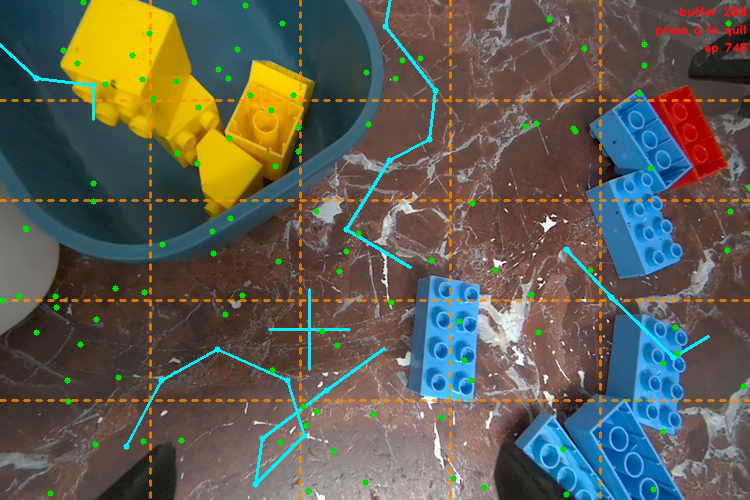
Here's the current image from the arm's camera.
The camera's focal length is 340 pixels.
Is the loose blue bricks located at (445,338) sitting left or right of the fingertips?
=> right
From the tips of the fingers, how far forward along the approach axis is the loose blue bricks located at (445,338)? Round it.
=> 9 cm
